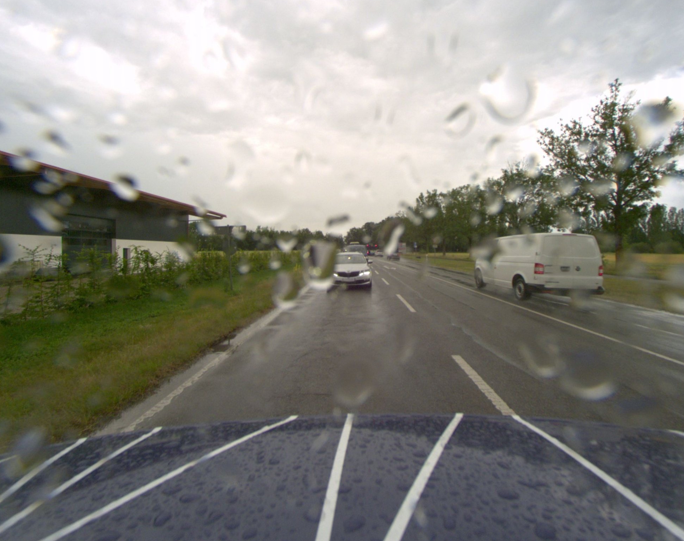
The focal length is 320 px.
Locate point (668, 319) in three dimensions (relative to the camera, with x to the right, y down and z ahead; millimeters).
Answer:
(7866, 1166, 7559)

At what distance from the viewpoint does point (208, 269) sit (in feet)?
54.9

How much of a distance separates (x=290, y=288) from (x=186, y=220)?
3954cm

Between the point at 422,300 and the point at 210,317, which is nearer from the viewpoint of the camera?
the point at 210,317

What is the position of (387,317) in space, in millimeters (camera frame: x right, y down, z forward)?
(1122, 1126, 7830)

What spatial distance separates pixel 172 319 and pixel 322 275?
493 inches

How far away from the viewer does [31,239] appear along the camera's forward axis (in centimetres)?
2431

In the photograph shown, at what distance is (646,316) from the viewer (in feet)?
22.8

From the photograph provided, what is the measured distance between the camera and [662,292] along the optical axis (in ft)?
39.4

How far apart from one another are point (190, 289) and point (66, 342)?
7170mm

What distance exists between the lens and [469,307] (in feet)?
28.8

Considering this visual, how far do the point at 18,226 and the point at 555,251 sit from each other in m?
32.2

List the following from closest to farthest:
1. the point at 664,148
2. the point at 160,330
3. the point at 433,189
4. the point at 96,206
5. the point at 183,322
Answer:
1. the point at 160,330
2. the point at 183,322
3. the point at 664,148
4. the point at 96,206
5. the point at 433,189

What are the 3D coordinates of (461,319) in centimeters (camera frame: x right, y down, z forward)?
(273, 111, 729)

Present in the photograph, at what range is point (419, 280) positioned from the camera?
52.5 ft

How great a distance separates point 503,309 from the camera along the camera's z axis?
28.0ft

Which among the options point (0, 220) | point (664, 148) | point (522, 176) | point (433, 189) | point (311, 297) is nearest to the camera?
point (311, 297)

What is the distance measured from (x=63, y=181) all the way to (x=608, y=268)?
113 feet

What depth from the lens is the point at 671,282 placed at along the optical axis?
16323 mm

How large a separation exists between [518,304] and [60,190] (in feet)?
110

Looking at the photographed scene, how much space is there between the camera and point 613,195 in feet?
65.8

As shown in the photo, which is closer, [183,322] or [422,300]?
[183,322]

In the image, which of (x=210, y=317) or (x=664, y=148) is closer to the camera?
(x=210, y=317)
